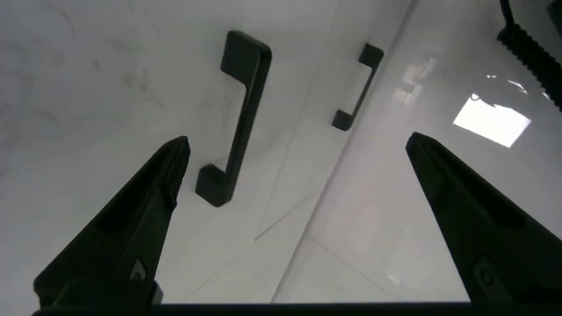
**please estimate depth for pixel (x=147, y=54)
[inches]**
4.2 inches

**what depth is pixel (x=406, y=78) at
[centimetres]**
45.0 centimetres

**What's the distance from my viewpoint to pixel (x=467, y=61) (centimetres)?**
40.6 centimetres

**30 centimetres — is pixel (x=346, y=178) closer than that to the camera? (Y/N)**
N

